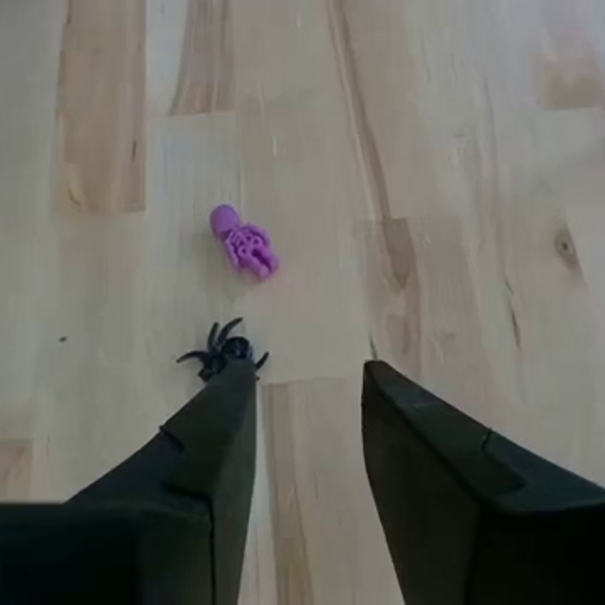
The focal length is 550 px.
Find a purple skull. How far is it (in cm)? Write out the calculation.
Pixel: (244, 241)
Endpoints: (221, 205), (267, 277)
Apparent span = √((267 - 221)² + (277 - 205)²) = 85 px
Real span ≈ 3.5 cm
Depth = focal length × real span / apparent span = 550 × 3.5 / 85 = 22.6 cm
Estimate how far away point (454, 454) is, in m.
0.07
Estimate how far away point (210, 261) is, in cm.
22.6
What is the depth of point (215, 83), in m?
0.26
